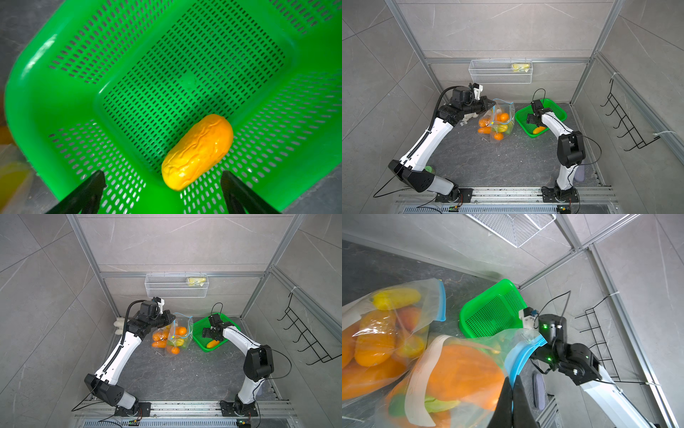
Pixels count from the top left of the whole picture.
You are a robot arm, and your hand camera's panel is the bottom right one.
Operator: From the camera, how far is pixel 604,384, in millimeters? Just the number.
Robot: 261
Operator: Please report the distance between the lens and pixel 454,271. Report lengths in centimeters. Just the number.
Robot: 52.3
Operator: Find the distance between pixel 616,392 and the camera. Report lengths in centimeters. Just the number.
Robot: 25.8
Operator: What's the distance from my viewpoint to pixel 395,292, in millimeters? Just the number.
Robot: 261
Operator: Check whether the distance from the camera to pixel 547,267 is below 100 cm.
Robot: Yes.
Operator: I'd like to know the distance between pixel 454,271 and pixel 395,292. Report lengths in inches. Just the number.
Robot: 11.6
